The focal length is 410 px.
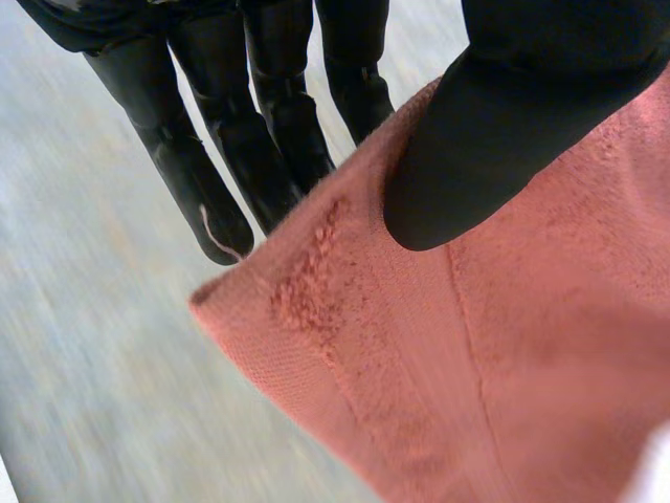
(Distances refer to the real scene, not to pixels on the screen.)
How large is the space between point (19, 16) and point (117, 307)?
0.503 metres

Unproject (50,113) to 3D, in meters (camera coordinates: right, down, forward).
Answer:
(-0.424, -0.210, 0.606)

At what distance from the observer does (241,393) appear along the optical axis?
0.525m

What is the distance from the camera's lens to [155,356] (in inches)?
20.88

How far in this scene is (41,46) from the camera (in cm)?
63.3

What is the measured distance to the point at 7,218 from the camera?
0.565 metres

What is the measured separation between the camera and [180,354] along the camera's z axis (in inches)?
20.98

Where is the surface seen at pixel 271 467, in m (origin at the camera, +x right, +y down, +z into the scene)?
(-0.079, 0.263, 0.505)

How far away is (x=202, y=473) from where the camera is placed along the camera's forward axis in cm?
49.9

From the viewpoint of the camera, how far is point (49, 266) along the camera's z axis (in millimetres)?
552

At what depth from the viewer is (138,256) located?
22.12 inches

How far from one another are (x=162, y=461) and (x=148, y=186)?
36.7 centimetres

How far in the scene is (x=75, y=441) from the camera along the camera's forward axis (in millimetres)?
500

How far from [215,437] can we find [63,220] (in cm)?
36.3

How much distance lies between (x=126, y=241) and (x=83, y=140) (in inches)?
6.78

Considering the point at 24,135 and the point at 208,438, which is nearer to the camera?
the point at 208,438

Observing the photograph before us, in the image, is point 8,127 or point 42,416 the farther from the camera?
point 8,127

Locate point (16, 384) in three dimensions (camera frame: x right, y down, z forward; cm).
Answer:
(-40.3, 16.3, 51.3)

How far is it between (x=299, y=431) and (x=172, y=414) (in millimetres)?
162

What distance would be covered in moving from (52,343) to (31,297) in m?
0.070
